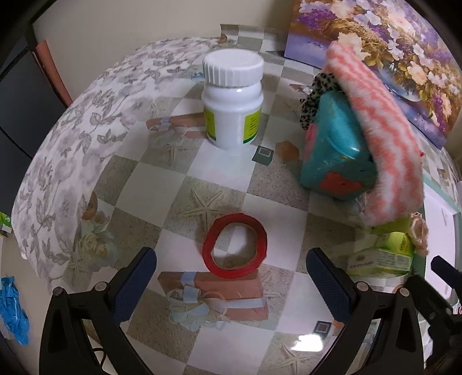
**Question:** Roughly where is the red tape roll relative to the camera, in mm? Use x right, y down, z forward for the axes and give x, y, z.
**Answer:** -8, 21, 148

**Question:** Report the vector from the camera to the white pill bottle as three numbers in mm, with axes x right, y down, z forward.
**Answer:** 2, -92, 106

